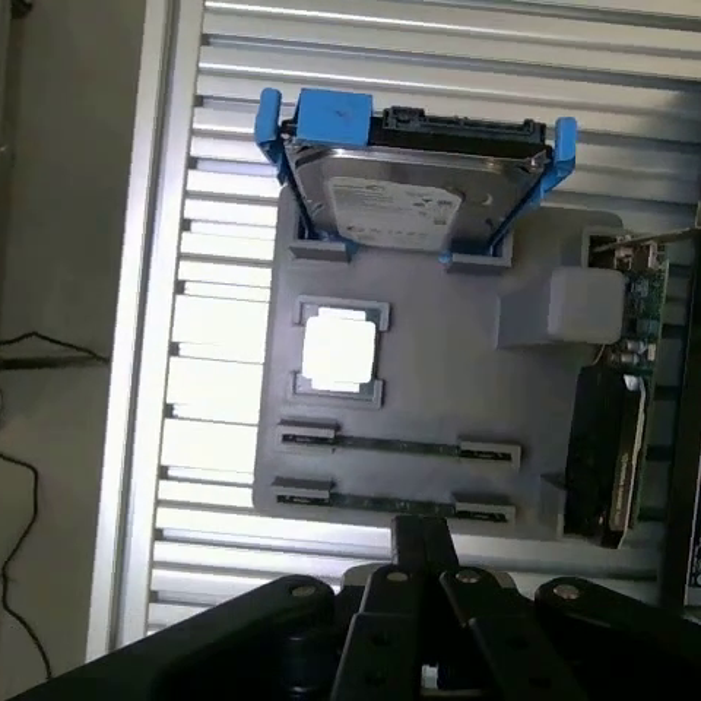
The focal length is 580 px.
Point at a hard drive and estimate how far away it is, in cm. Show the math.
Position in the image: (400, 178)
Endpoints: (270, 159), (545, 191)
Apparent span = sqrt((545 - 270)**2 + (191 - 159)**2) = 277 px
Physical span ~ 11.1 cm
Depth = focal length * physical span / apparent span = 580 * 11.1 / 277 = 23.2 cm
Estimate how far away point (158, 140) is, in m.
0.371
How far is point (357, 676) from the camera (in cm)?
7.4
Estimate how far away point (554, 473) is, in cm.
35.5
